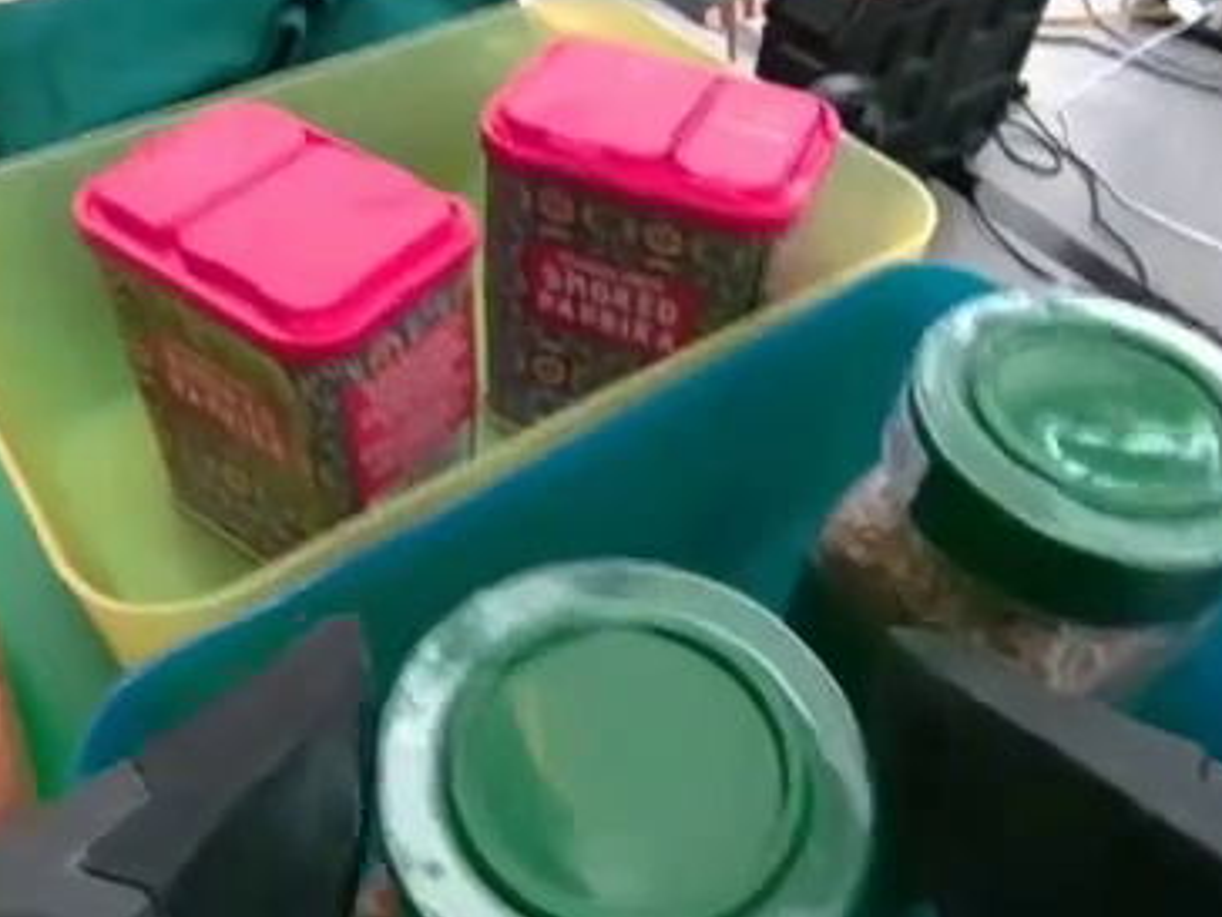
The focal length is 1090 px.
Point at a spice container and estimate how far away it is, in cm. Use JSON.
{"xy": [287, 253], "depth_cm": 19.1}
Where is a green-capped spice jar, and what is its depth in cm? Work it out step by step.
Pixel: (612, 891)
Endpoints: (379, 821), (869, 815)
Span in the image = sqrt((869 - 379)**2 + (821 - 815)**2) = 490 px
Physical span ~ 4.1 cm
Depth = focal length * physical span / span in the image = 1090 * 4.1 / 490 = 9.1 cm
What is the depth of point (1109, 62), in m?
2.103
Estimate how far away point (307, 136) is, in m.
0.216
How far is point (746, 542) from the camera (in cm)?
23.9
